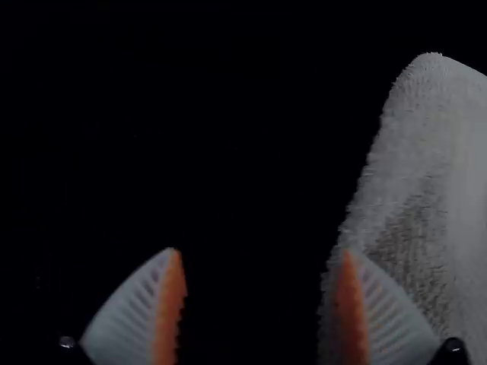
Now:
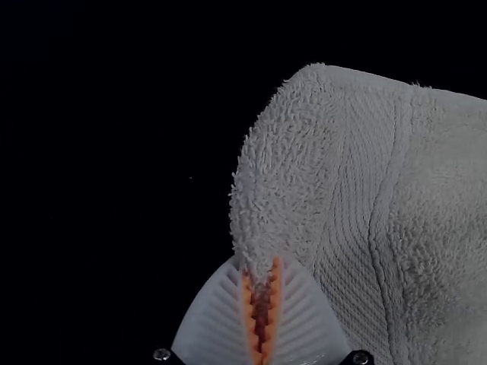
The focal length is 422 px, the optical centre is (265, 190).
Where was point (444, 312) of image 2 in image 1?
out of view
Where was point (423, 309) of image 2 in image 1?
out of view
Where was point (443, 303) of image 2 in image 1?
out of view
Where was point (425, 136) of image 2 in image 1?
out of view
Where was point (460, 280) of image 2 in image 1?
out of view
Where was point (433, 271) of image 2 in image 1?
out of view
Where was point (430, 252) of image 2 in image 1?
out of view
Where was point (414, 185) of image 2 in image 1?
out of view
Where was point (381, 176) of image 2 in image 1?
out of view
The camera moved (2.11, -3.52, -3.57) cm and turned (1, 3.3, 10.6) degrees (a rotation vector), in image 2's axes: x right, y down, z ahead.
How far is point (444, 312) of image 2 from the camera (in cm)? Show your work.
Same point in image 1: out of view, so can't triangulate
Estimated depth ≈ 14.3 cm
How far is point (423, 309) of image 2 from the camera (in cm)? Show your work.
Same point in image 1: out of view, so can't triangulate
Estimated depth ≈ 14.4 cm
